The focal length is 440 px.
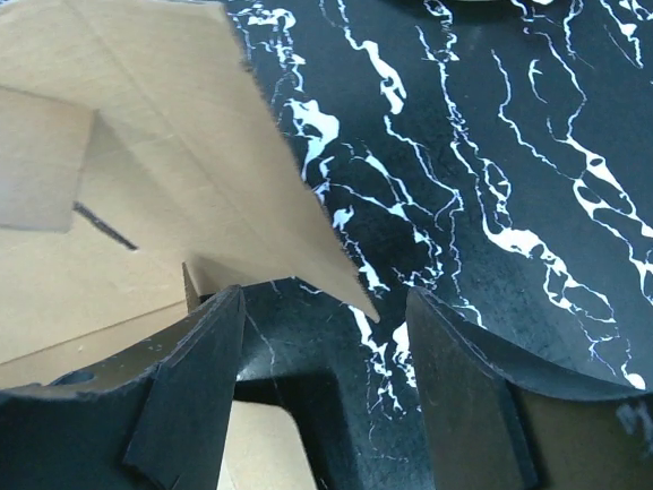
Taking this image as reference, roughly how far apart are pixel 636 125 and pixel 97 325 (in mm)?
342

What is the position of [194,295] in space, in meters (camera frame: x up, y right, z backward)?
(-0.029, -0.075, -0.251)

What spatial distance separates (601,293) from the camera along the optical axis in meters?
0.245

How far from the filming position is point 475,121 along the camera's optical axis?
10.38 inches

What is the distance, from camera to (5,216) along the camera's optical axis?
0.136 m

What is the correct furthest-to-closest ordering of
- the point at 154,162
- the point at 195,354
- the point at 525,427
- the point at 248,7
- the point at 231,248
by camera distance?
the point at 248,7 → the point at 231,248 → the point at 154,162 → the point at 195,354 → the point at 525,427

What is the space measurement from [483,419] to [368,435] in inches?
7.74

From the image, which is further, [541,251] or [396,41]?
[396,41]

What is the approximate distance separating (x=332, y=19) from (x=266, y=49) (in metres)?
0.047

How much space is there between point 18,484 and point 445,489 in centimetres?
8.8

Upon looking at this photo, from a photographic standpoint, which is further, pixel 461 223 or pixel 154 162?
pixel 461 223

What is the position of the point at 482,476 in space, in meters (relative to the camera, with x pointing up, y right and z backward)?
(-0.041, 0.028, -0.078)

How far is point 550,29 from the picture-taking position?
0.262 metres

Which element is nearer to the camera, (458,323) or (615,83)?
(458,323)

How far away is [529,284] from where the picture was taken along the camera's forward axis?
0.823 feet

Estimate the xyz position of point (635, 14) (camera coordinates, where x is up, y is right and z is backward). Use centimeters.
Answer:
(13.6, 18.2, -25.6)

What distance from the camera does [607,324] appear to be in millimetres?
243

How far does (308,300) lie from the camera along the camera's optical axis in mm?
269

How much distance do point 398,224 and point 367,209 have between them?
21 millimetres

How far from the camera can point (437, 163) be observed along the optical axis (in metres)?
0.265

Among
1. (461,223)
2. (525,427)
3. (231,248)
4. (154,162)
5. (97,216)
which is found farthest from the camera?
(461,223)

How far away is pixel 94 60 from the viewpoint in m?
0.129

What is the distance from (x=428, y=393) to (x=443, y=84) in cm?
20.9
